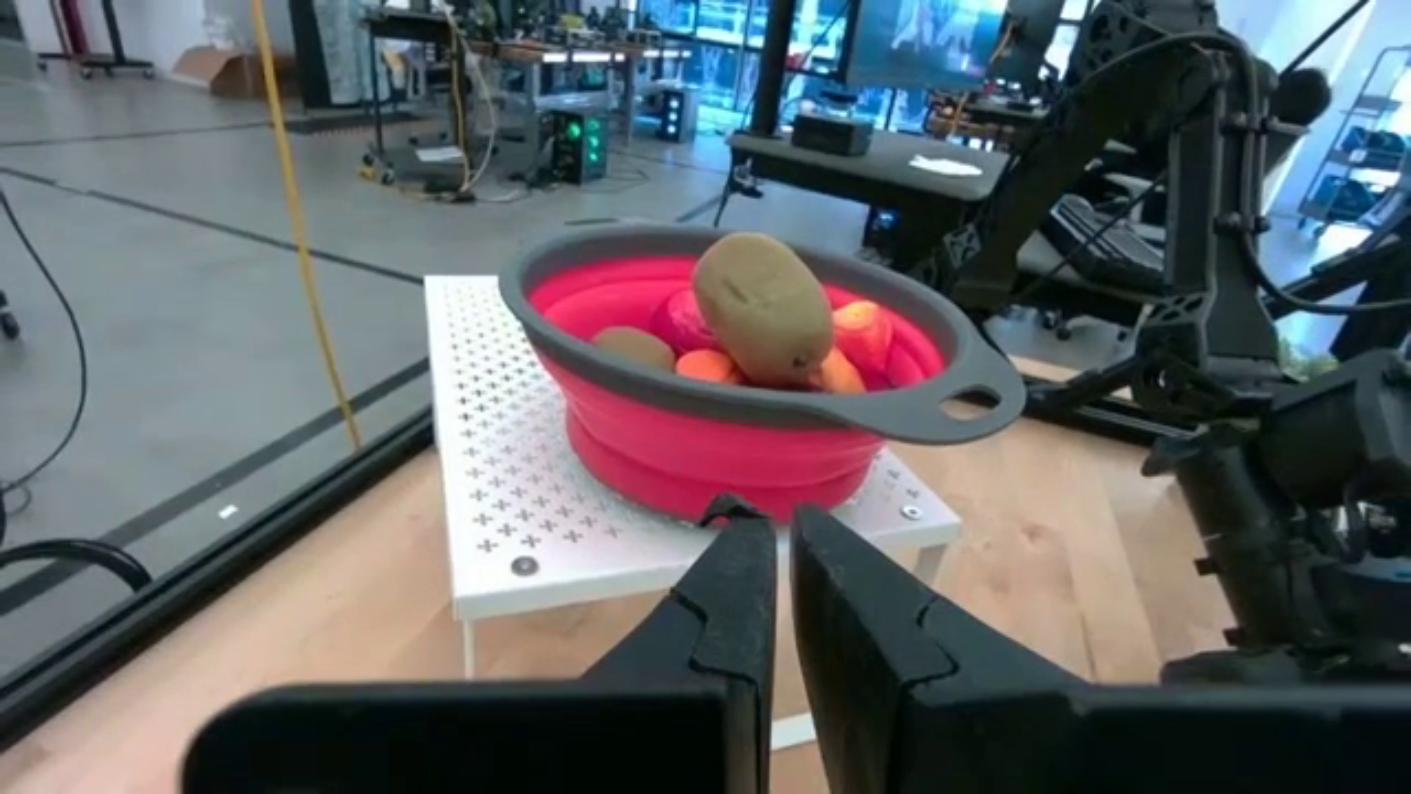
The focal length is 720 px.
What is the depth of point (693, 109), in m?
5.81
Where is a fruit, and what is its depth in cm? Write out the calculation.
Pixel: (761, 298)
Opposite edges: (715, 246), (816, 371)
Apparent span = √((816 − 715)² + (371 − 246)²) = 161 px
True span ≈ 6.7 cm
Depth = focal length × true span ÷ apparent span = 720 × 6.7 ÷ 161 = 30.0 cm
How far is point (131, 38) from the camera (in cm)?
584.1
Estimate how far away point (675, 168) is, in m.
5.40
